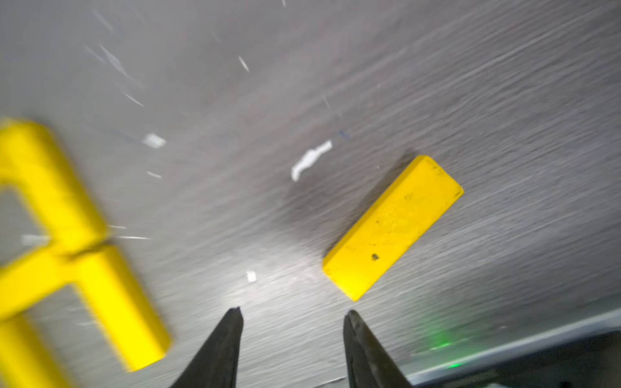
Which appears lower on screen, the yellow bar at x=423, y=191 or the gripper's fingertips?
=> the gripper's fingertips
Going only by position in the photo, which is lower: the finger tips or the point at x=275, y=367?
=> the point at x=275, y=367
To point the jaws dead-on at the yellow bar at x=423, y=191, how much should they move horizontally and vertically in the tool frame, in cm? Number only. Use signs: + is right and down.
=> (+6.5, -3.7)
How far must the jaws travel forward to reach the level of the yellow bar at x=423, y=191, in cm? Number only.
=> 4.4
